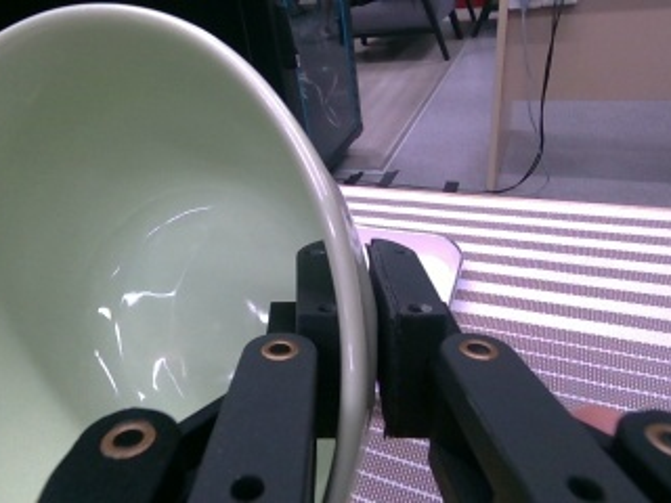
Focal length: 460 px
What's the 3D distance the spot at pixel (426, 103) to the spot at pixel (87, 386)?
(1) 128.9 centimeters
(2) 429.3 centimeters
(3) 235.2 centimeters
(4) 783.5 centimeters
3
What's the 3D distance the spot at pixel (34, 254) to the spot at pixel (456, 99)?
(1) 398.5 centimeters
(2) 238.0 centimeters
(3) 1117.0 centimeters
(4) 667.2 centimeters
2
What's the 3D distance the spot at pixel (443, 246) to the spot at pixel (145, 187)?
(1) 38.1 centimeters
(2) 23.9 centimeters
2
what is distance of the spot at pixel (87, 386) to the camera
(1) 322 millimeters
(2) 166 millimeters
2
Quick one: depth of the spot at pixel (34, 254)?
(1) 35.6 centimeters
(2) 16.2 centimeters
2
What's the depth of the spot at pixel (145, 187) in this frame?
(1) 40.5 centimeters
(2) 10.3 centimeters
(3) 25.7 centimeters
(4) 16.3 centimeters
4
